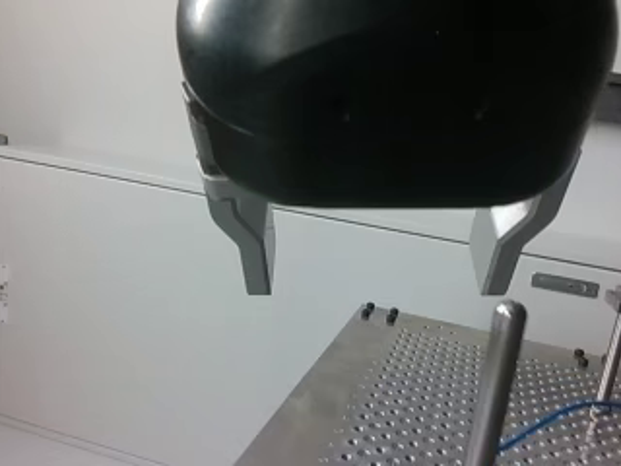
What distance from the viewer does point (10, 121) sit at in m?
1.719

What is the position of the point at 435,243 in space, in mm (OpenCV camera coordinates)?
(247, 21, 1152)

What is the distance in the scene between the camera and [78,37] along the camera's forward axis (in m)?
1.621

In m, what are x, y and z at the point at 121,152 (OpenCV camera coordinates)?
(-0.510, -0.217, 1.625)

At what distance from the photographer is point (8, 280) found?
58.53 inches

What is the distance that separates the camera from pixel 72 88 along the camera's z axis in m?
1.645

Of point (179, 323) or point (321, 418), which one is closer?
point (321, 418)

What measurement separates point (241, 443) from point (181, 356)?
24.7cm

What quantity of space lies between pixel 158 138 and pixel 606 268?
1.122 meters

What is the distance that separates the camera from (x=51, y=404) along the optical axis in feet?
4.958

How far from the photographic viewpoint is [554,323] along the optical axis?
1.092m

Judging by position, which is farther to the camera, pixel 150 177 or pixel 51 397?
pixel 51 397

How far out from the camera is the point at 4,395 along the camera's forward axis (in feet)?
5.090

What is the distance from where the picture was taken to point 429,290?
3.843ft

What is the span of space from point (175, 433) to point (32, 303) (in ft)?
1.567

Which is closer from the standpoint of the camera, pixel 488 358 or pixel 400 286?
pixel 488 358

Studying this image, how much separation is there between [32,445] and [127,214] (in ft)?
2.131
